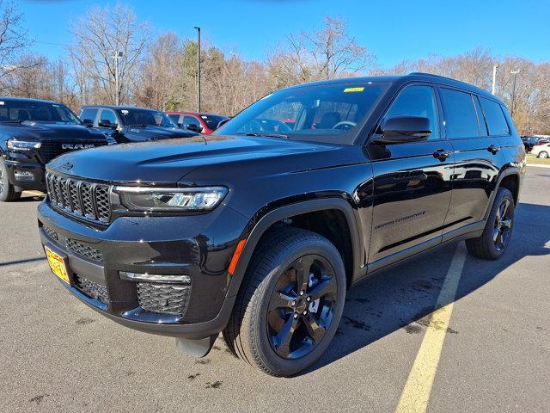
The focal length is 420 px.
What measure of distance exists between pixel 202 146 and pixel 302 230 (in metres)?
0.84

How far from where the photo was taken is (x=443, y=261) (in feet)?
15.9

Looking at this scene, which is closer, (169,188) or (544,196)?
(169,188)

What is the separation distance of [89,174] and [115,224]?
39cm

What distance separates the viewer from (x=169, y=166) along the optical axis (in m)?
2.10

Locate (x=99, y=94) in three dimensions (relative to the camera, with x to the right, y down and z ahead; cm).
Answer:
(-1974, -1260, 4712)

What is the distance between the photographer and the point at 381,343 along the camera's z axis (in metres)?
2.92

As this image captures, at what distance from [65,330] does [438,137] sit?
3.27 meters

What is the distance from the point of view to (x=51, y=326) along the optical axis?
3.00 meters

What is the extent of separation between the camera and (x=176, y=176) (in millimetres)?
2031

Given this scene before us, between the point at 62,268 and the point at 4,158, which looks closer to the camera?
the point at 62,268

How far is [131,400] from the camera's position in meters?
2.26

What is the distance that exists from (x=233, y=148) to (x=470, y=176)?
7.96 ft

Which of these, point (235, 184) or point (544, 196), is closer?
point (235, 184)

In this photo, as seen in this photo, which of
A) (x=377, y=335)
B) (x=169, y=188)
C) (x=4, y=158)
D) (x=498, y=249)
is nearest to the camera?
(x=169, y=188)

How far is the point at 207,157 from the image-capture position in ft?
7.57

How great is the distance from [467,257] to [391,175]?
2.68 meters

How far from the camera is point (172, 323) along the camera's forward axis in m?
2.04

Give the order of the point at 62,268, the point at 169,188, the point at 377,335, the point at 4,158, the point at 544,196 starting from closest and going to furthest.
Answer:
the point at 169,188
the point at 62,268
the point at 377,335
the point at 4,158
the point at 544,196

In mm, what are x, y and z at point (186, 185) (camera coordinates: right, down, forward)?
(-422, -101, 2012)

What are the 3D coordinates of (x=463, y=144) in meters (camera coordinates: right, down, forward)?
(1.71, -0.57, 3.81)

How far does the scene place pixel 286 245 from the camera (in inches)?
90.7

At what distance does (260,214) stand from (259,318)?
1.83 ft
